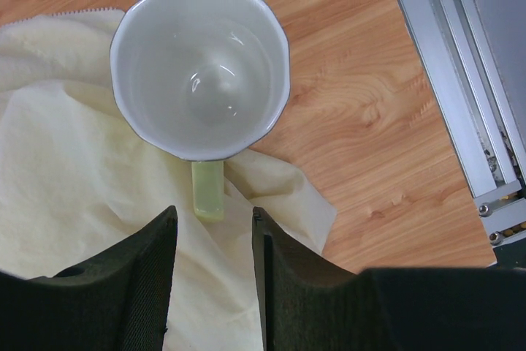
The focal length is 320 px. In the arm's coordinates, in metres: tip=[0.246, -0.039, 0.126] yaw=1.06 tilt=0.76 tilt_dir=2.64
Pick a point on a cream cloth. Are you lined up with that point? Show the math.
Cream cloth: pixel (47, 183)
Going straight down, the gripper lands at: (217, 208)
Offset right in the image ~ -0.099 m
Offset up in the image ~ 0.011 m
Image right, in the arm's axes = (cos(yaw), sin(yaw)) = (cos(1.06), sin(1.06)) = (0.489, 0.872)
Image up, in the arm's axes = (-sin(yaw), cos(yaw)) = (-0.872, 0.489)
Move = offset right * image right + offset up * image up = -0.099 * (0.489, 0.872) + 0.011 * (-0.872, 0.489) = (-0.058, -0.081) m
New position = tip + move = (0.246, -0.039) + (-0.058, -0.081) = (0.188, -0.120) m
Distance to move = sqrt((-0.058)**2 + (-0.081)**2) = 0.100 m
Lined up (within 0.02 m)? 0.100 >= 0.02, so no
